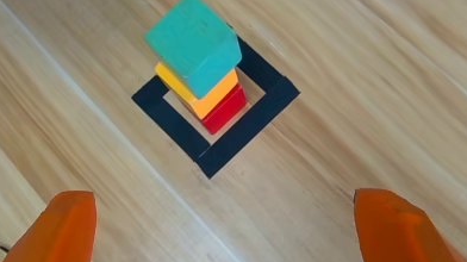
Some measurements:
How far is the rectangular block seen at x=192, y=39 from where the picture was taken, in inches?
Approx. 10.8 in.
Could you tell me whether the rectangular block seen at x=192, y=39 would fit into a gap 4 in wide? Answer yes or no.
Yes.
